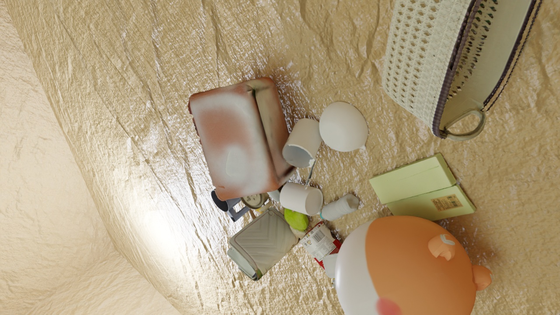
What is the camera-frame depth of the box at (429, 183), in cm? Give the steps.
Opposite edges: (381, 203), (455, 177)
Physical span parallel to the image plane ≈ 16.0 cm
Apparent span = √((455 - 381)² + (203 - 177)²) = 78 px
Focal length ≈ 400 px
Distance = focal length × physical span / apparent span = 400 × 16.0 / 78 = 82.1 cm
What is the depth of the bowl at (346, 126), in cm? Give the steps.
Opposite edges: (343, 101), (343, 152)
Physical span parallel to the image plane ≈ 10.8 cm
Apparent span = 152 - 101 = 51 px
Distance = focal length × physical span / apparent span = 400 × 10.8 / 51 = 84.7 cm
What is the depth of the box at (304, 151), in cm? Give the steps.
Opposite edges: (305, 118), (307, 185)
Physical span parallel to the image plane ≈ 15.1 cm
Apparent span = √((307 - 305)² + (185 - 118)²) = 67 px
Distance = focal length × physical span / apparent span = 400 × 15.1 / 67 = 90.1 cm
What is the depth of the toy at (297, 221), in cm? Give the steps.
Opposite edges: (284, 208), (300, 239)
Physical span parallel to the image plane ≈ 10.1 cm
Apparent span = √((300 - 284)² + (239 - 208)²) = 35 px
Distance = focal length × physical span / apparent span = 400 × 10.1 / 35 = 115.4 cm
